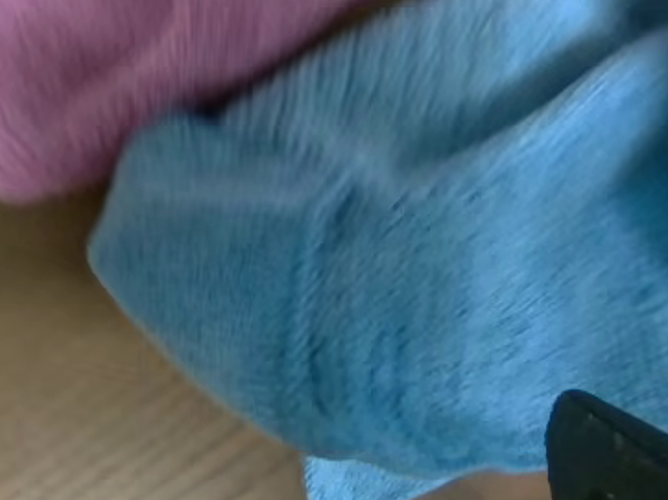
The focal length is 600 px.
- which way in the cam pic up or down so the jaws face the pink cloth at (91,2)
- Shift up.
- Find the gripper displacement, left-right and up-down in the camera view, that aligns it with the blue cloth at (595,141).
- Just 10.0 centimetres to the right and 2.0 centimetres up.
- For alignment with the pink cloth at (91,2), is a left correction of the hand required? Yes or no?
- yes
